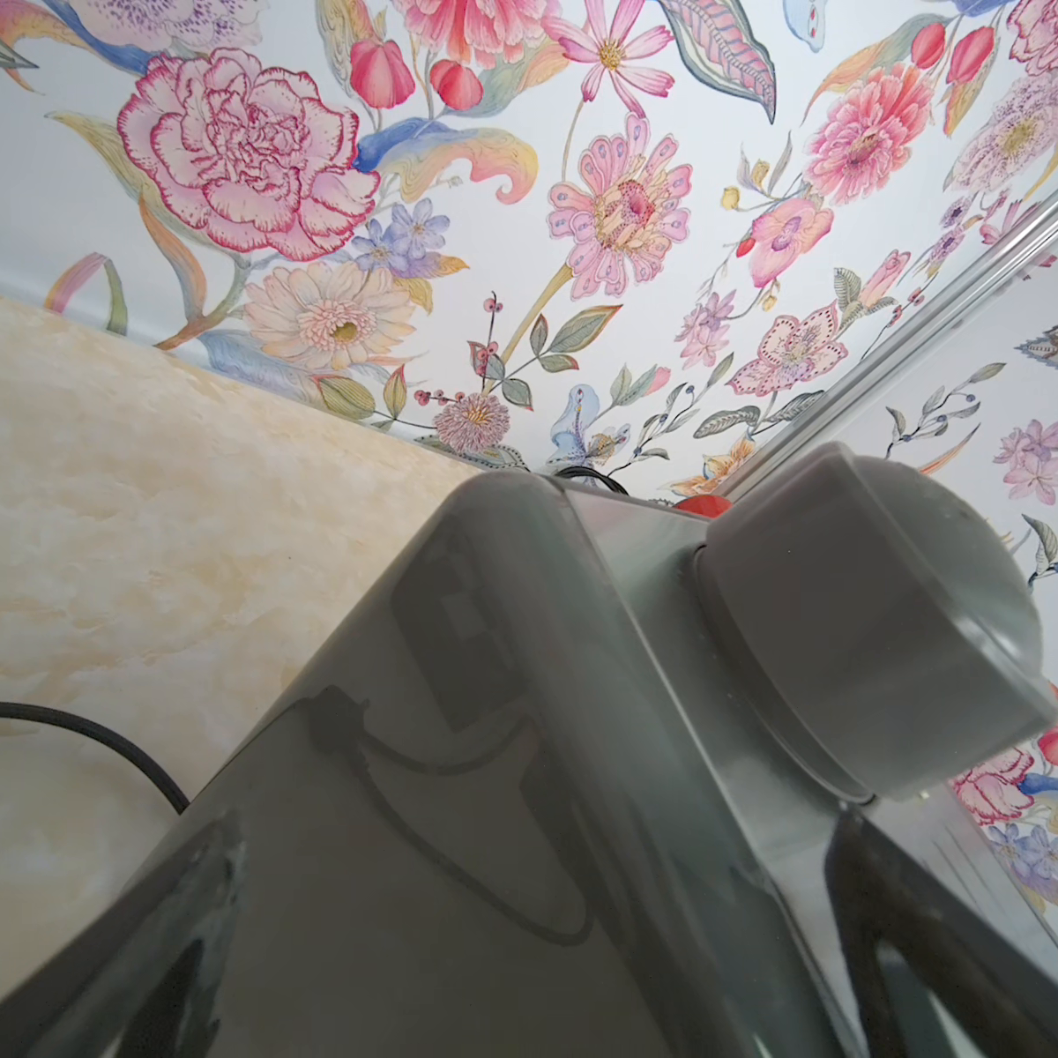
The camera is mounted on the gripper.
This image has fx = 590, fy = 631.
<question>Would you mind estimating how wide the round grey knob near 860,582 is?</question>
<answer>about 6.0 cm</answer>
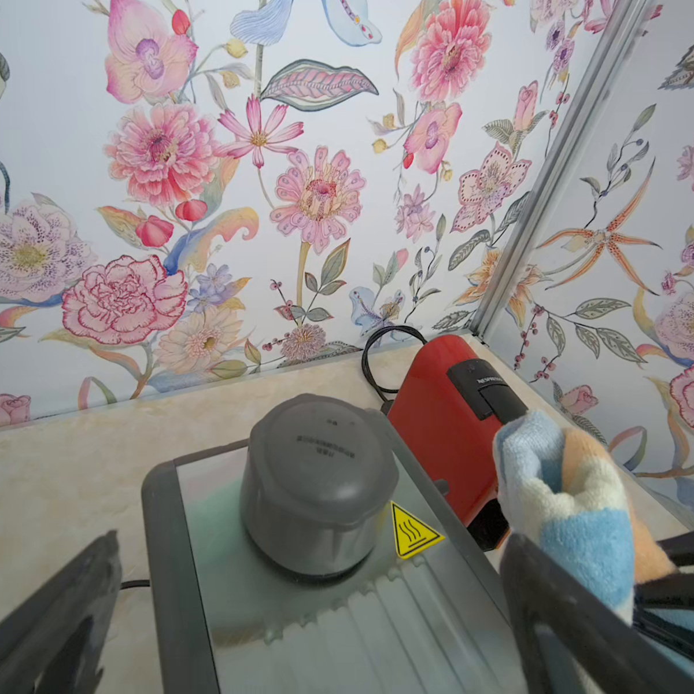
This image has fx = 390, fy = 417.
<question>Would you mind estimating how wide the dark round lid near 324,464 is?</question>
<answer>about 7.0 cm</answer>
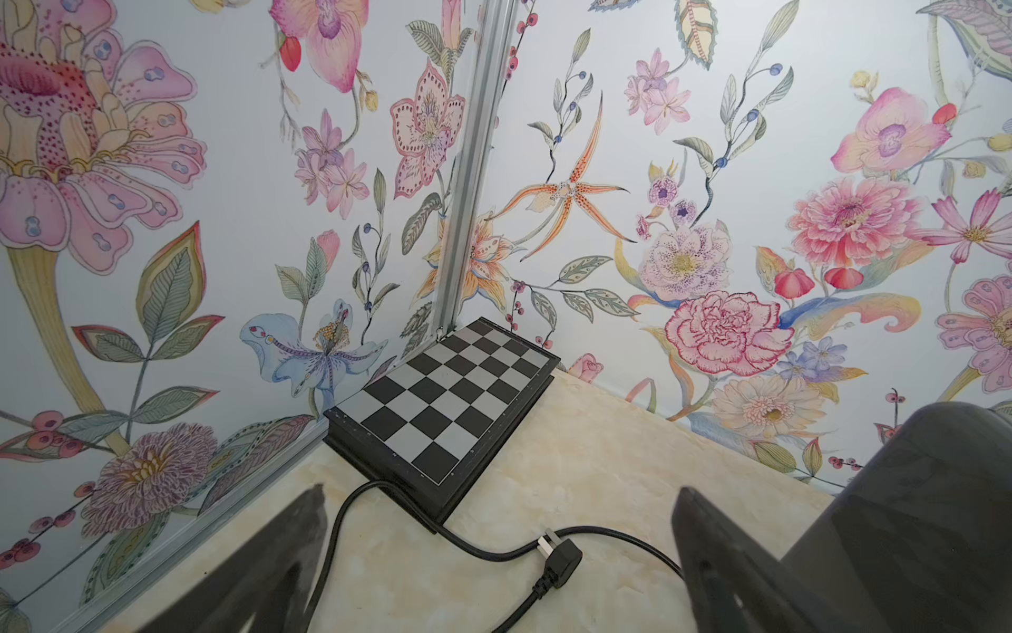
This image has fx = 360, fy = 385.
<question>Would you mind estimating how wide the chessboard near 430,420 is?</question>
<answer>about 16.2 cm</answer>
